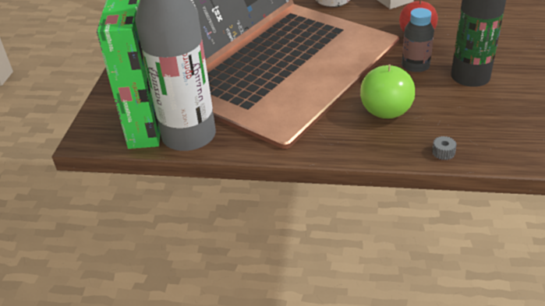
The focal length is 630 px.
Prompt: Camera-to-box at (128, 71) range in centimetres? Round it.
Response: 79 centimeters

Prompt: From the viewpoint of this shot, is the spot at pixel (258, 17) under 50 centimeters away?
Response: no

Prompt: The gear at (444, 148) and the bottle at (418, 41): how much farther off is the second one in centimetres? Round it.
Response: 13 centimeters

